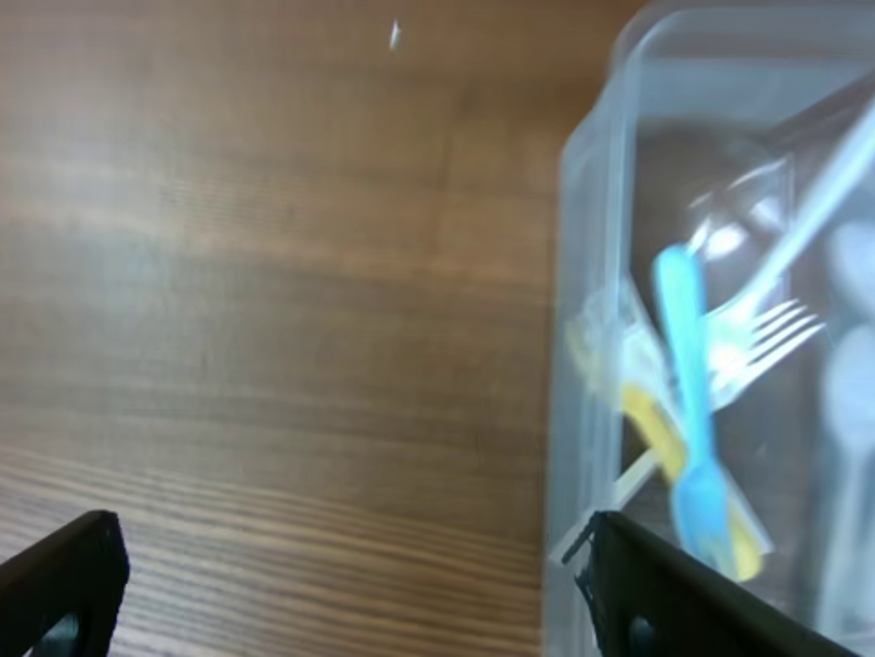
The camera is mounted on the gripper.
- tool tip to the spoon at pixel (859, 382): 318 mm.
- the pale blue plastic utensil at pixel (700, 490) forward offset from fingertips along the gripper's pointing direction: 156 mm.
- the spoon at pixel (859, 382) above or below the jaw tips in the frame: Above.
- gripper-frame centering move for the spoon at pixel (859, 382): Right by 249 mm, then down by 80 mm.
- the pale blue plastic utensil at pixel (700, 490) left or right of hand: Right.
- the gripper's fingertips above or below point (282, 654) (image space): Above.
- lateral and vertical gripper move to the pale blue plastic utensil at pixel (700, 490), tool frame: Right by 169 mm, then down by 127 mm.
